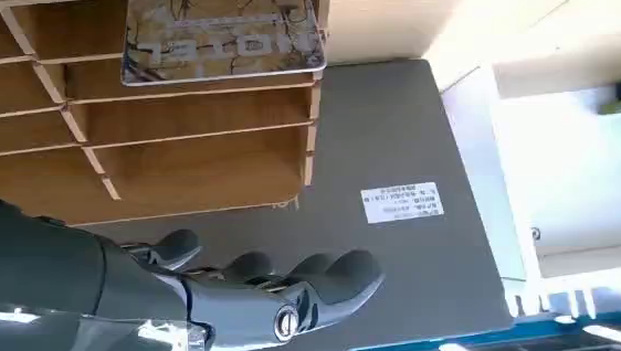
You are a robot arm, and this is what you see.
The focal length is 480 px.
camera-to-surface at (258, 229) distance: 38 centimetres
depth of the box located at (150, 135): 19 centimetres
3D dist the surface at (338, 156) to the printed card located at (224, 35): 29 centimetres
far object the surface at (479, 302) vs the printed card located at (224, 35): the surface at (479, 302)
